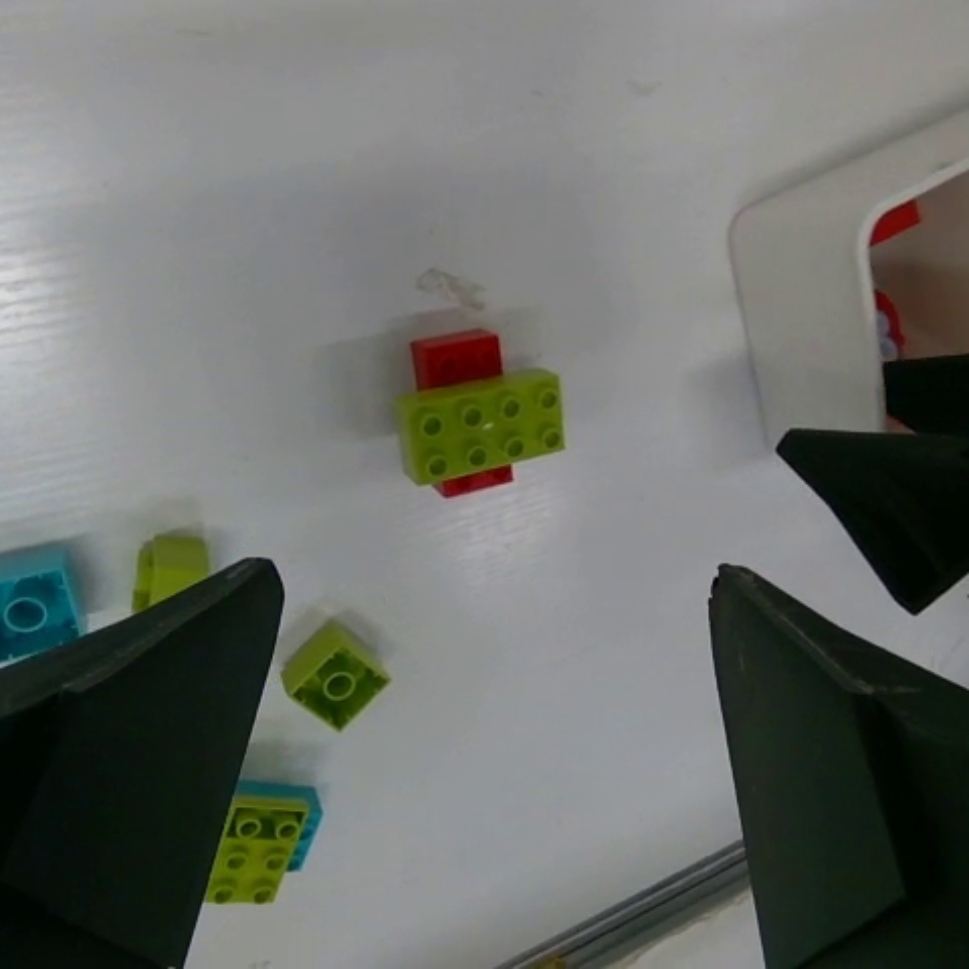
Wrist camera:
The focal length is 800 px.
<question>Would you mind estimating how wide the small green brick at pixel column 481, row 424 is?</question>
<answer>The width across the small green brick at pixel column 481, row 424 works out to 3.3 centimetres.</answer>
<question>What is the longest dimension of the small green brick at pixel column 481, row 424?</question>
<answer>Based on the photo, the length of the small green brick at pixel column 481, row 424 is estimated at 6.5 centimetres.</answer>
